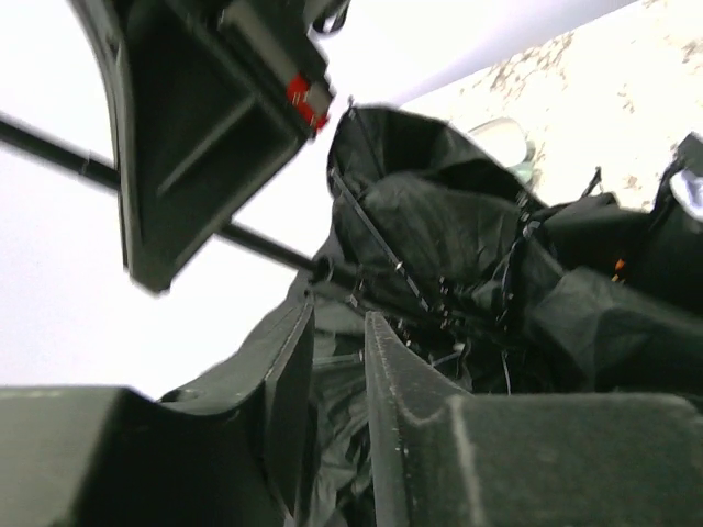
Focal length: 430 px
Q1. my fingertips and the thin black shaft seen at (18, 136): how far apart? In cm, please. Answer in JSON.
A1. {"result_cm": 11.4}

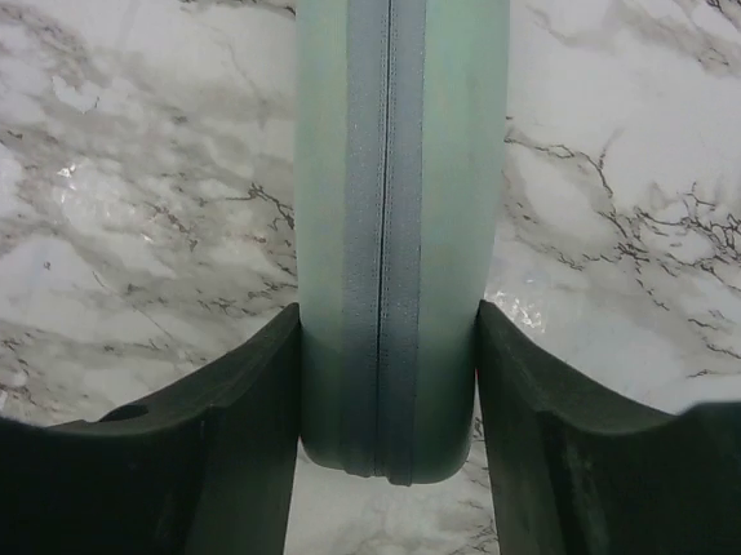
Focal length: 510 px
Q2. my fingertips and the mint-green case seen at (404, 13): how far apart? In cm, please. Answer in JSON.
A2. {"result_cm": 8.1}

